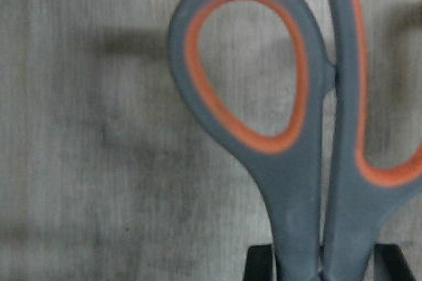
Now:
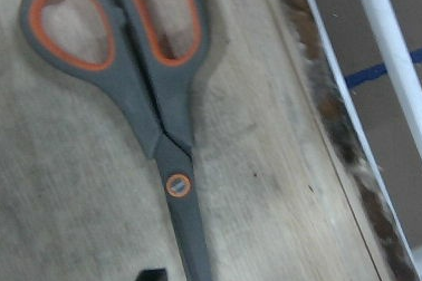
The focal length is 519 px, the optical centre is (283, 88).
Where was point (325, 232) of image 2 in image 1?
out of view
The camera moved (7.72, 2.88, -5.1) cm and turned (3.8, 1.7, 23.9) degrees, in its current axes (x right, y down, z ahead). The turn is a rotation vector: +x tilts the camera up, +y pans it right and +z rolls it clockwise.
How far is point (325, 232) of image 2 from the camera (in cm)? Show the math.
Match in image 1: out of view, so can't triangulate
Depth by eye ≈ 25.0 cm
